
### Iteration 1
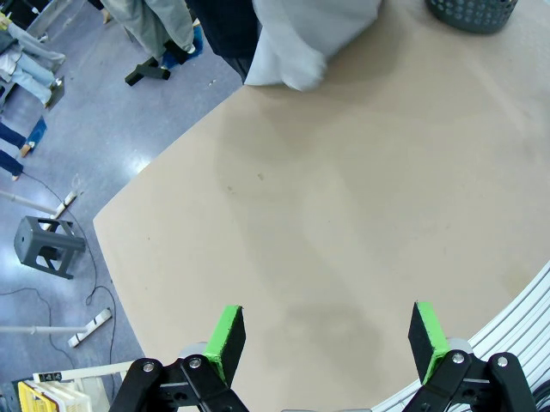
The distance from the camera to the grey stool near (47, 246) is 1.55 meters.
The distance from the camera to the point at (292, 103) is 0.53 meters.
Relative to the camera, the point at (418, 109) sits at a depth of 0.45 meters.

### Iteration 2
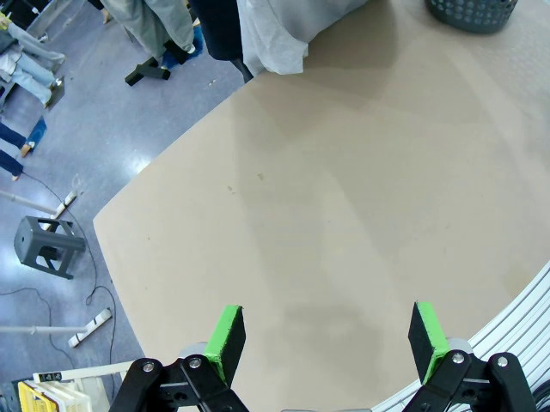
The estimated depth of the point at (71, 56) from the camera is 2.60 meters.
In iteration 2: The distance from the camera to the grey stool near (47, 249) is 1.67 meters.
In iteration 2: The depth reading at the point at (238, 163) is 0.53 meters.

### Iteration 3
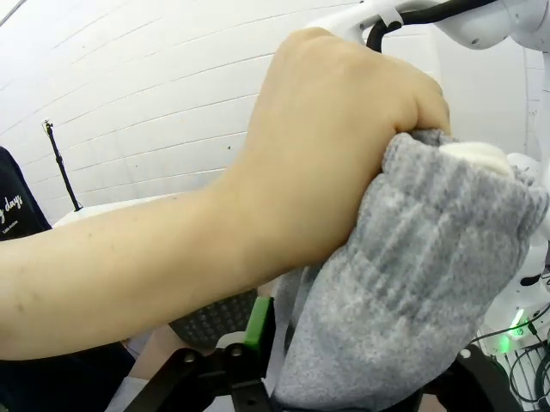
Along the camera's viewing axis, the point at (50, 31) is 1.55 meters out.
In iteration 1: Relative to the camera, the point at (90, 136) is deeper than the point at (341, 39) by 1.59 meters.
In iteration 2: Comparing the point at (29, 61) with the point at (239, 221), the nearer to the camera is the point at (239, 221).
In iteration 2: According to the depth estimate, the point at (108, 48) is 2.33 meters from the camera.
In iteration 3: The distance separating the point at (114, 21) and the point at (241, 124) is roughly 1.10 meters.
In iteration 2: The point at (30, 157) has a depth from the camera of 2.38 meters.
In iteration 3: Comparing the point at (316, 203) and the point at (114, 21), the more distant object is the point at (114, 21).
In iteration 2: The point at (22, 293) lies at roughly 2.01 meters from the camera.
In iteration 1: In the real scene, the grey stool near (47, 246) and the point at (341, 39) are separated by 1.93 meters, point to point.
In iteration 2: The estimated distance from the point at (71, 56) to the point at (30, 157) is 1.21 meters.
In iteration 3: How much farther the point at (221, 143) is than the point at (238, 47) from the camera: 0.23 meters.
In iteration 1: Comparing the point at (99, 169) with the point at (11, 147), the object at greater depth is the point at (11, 147).
